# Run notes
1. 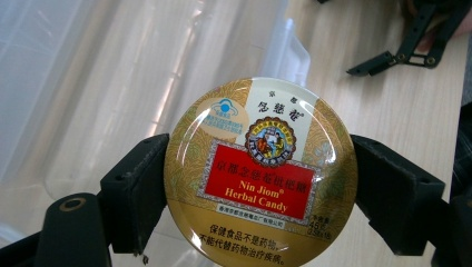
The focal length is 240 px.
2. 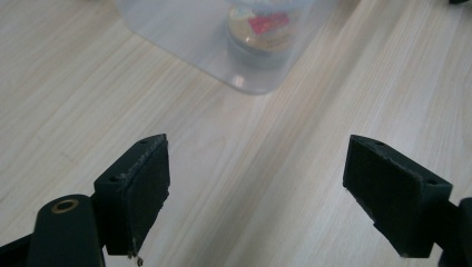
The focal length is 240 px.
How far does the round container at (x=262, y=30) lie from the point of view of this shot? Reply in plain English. From the lens, the round container at (x=262, y=30) is about 203 mm away.
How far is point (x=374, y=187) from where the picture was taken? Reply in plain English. The range from the camera to point (x=374, y=187) is 82 mm.
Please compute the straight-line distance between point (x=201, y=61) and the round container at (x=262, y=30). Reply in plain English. The straight-line distance between point (x=201, y=61) and the round container at (x=262, y=30) is 60 mm.
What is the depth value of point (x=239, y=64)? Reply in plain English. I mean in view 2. From where the picture was taken, point (x=239, y=64) is about 219 mm away.
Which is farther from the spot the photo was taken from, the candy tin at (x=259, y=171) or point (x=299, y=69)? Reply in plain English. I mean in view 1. Of the candy tin at (x=259, y=171) and point (x=299, y=69), the one sitting further away is point (x=299, y=69).
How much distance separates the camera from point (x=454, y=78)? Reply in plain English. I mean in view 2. Relative to the camera, point (x=454, y=78) sits at a depth of 215 mm.
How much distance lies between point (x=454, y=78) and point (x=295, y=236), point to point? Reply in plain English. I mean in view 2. The real-world distance between point (x=454, y=78) and point (x=295, y=236) is approximately 203 mm.
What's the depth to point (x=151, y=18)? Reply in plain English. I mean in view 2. The estimated depth of point (x=151, y=18) from the camera is 242 mm.
